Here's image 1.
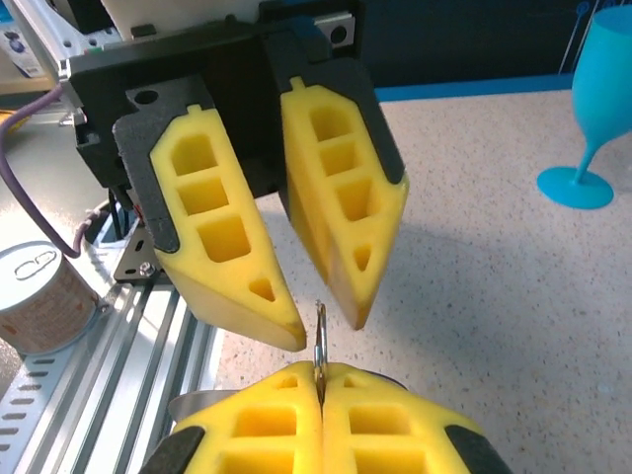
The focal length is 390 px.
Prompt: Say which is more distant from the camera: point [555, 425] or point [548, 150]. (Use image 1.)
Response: I'd go with point [548, 150].

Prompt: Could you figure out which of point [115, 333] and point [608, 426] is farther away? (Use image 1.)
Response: point [115, 333]

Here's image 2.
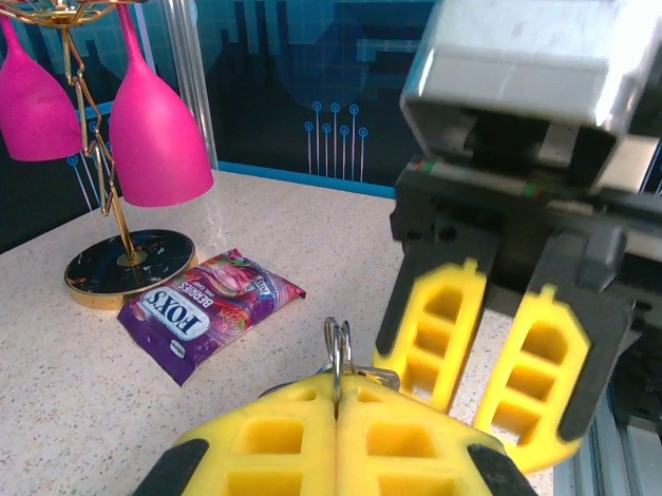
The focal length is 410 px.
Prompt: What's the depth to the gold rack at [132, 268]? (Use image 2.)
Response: 49.9 centimetres, roughly.

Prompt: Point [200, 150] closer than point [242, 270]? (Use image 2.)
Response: Yes.

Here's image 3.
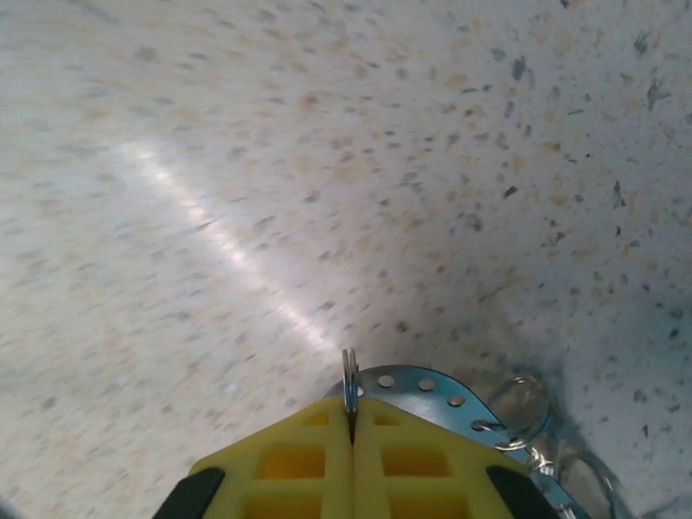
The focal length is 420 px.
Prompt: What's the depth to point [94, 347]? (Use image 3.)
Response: The depth is 14.7 centimetres.

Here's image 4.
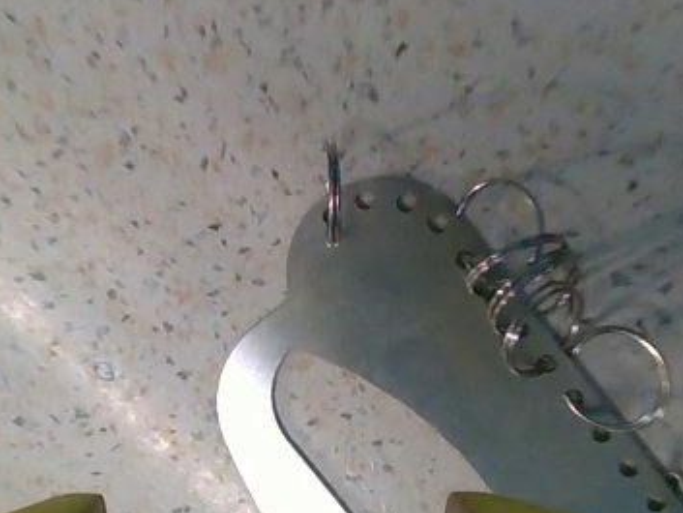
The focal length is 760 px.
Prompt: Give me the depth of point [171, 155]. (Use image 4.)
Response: I'd estimate 18.1 centimetres.

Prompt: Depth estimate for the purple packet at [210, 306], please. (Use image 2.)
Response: About 41.9 centimetres.

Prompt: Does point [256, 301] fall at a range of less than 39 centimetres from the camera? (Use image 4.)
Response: Yes.

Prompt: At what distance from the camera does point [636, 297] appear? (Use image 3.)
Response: Point [636, 297] sits about 11.2 centimetres away.

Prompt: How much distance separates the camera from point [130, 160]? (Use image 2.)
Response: It's roughly 34.8 centimetres from the lens.

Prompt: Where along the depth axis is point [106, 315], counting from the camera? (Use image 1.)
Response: About 34.5 centimetres from the camera.

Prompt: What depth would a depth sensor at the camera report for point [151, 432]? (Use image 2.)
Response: It's 33.0 centimetres away.

